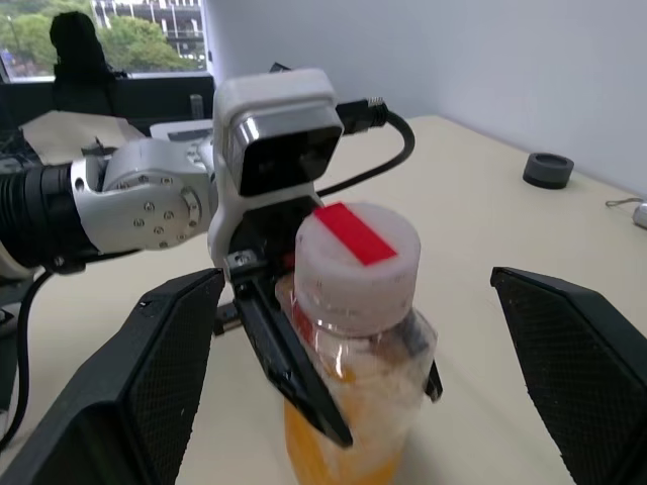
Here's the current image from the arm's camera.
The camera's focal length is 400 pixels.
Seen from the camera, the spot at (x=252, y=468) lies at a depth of 24 centimetres.
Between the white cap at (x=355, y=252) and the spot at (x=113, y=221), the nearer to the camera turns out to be the white cap at (x=355, y=252).
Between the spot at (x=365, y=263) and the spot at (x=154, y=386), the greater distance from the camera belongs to the spot at (x=365, y=263).
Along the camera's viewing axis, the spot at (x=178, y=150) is 25 centimetres out.
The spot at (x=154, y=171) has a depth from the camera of 23 centimetres.
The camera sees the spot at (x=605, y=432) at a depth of 6 centimetres.
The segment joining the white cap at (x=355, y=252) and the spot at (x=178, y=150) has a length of 17 centimetres.
